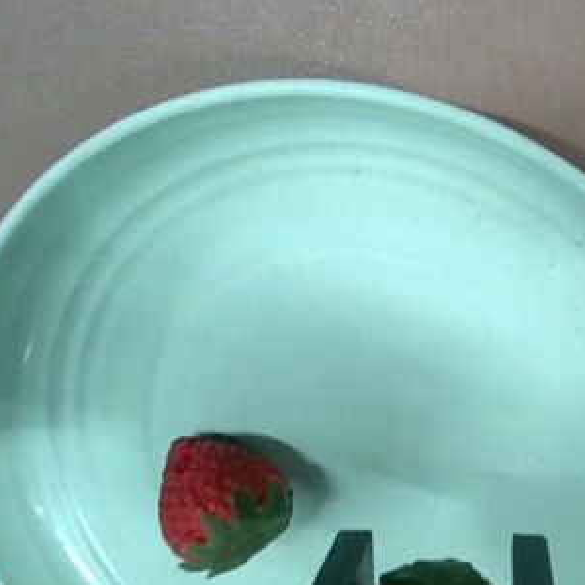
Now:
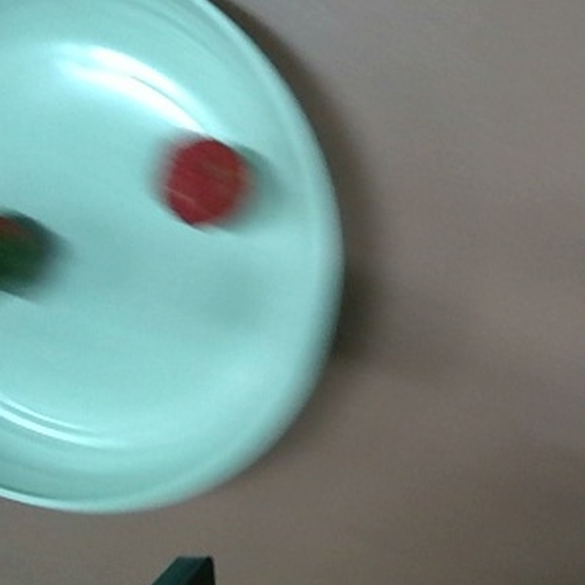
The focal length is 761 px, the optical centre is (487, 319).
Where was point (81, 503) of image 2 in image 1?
out of view
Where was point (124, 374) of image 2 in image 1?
out of view
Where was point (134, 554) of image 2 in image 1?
out of view
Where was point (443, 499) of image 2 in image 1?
out of view
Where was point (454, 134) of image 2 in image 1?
out of view
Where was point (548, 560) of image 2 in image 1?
out of view
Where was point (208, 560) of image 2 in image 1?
on the gripper
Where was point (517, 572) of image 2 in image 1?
out of view
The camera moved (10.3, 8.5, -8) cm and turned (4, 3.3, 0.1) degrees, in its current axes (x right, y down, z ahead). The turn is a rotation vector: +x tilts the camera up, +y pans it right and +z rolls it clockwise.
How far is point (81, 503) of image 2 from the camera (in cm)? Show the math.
Same point in image 1: out of view, so can't triangulate
Estimated depth ≈ 27.8 cm
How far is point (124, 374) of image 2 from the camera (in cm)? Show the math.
Same point in image 1: out of view, so can't triangulate
Estimated depth ≈ 28.7 cm
